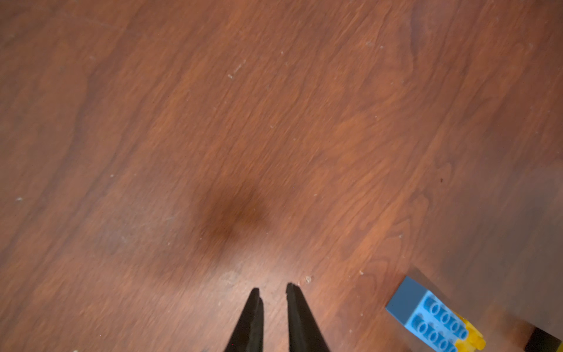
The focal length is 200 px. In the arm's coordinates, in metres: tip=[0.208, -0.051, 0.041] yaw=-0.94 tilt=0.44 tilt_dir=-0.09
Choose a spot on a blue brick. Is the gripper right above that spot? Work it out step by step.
Blue brick: at (426, 314)
Where the gripper would land: (264, 257)
Offset right in the image ≈ 0.121 m
Offset up in the image ≈ -0.053 m
Image right, in the arm's axes = (cos(yaw), sin(yaw)) = (cos(-0.94), sin(-0.94)) = (0.590, -0.808)
Image up, in the arm's axes = (-sin(yaw), cos(yaw)) = (0.808, 0.590)
Move = offset right · image right + offset up · image up = 0.121 · (0.590, -0.808) + (-0.053) · (0.808, 0.590) = (0.029, -0.129) m
Target = tip + move = (0.208, -0.051) + (0.029, -0.129) = (0.237, -0.180) m
Distance to move = √(0.029² + (-0.129)²) = 0.132 m
Lined up (within 0.02 m)? 0.132 ≥ 0.02, so no
